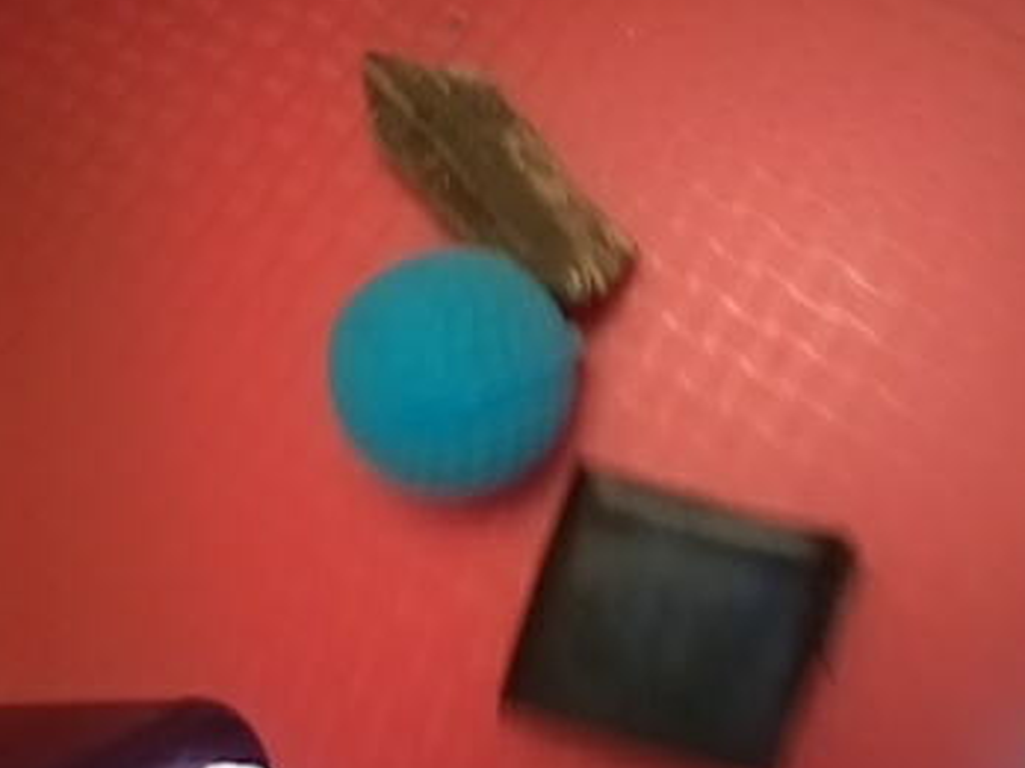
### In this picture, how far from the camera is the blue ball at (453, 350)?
6.2in.

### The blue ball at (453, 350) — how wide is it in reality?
1.6in.

